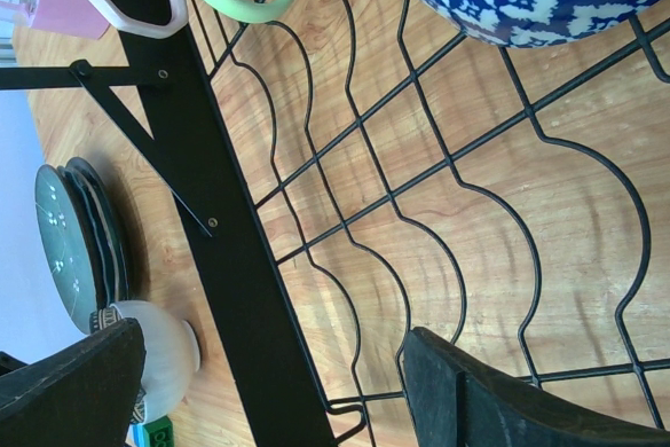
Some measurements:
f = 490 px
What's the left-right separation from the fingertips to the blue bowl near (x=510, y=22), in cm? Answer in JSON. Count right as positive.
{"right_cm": 6.9}
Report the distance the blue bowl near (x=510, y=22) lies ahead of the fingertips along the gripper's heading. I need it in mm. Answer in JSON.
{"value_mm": 65}
